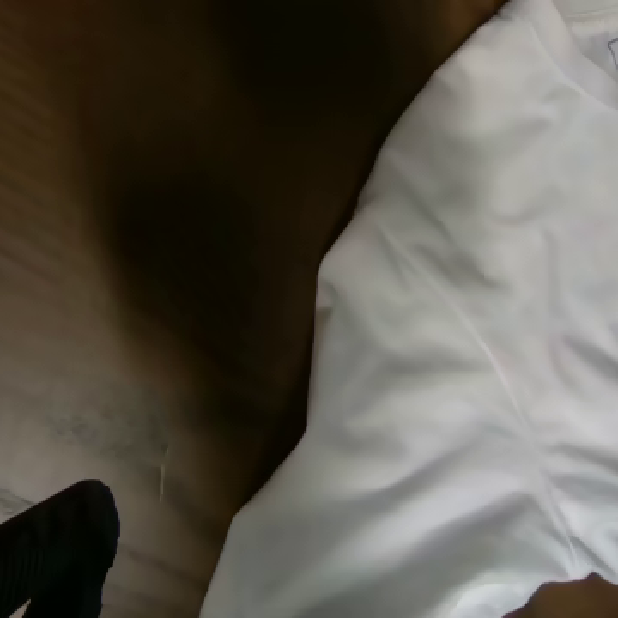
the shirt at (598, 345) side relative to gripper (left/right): Right
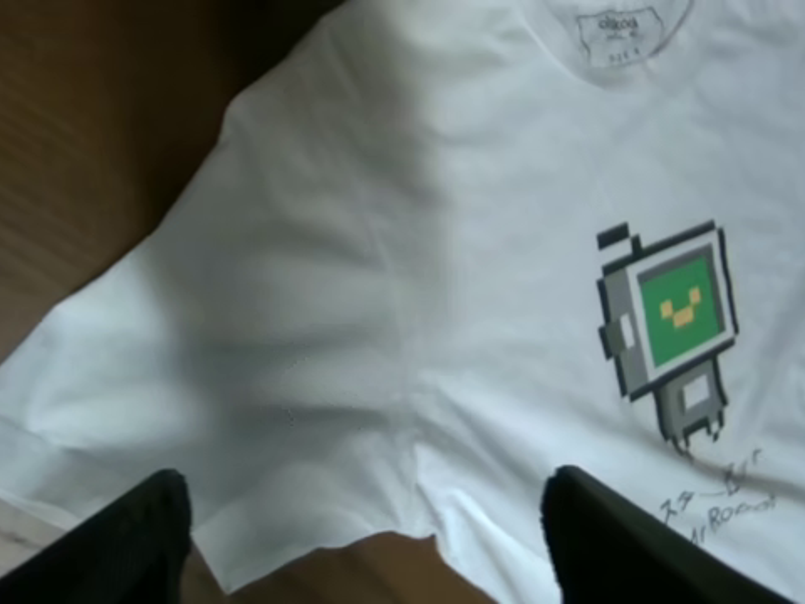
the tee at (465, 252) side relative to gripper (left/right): Right
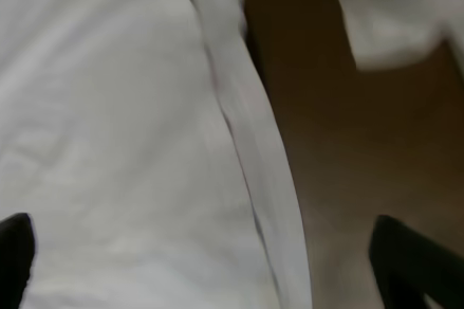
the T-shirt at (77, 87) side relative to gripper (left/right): Left
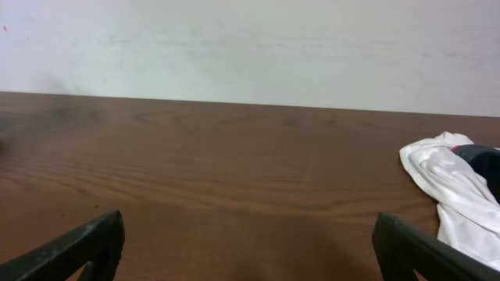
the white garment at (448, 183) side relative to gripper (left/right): Right
